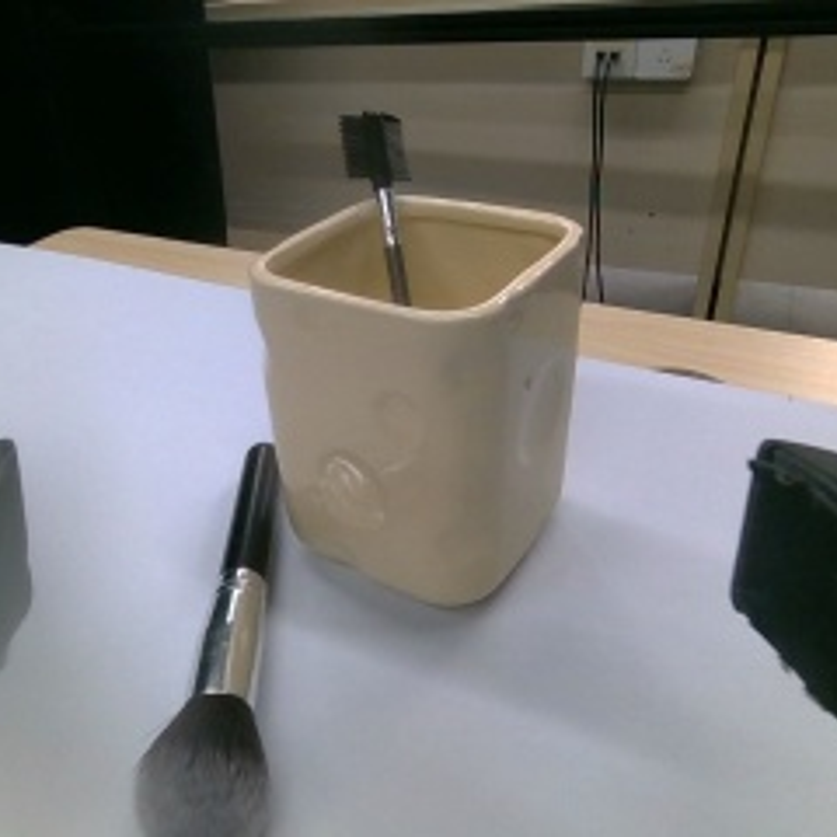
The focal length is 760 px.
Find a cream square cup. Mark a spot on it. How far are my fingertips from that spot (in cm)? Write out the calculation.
Where the fingertips would meet: at (372, 461), depth ≈ 11.2 cm
Cream square cup: at (420, 392), depth ≈ 19.8 cm
Ahead = object depth - fingertip depth = 19.8 - 11.2 = 8.6 cm
Right of the fingertips ≈ 1.9 cm
Down from the fingertips ≈ -1.3 cm
Distance = √(ahead² + right² + down²) = √(8.6² + 1.9² + (-1.3)²) = 8.9 cm
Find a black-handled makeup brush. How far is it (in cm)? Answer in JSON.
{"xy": [204, 765], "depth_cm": 18.4}
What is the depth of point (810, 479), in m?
0.073
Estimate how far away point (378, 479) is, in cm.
22.3
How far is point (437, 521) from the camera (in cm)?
22.0
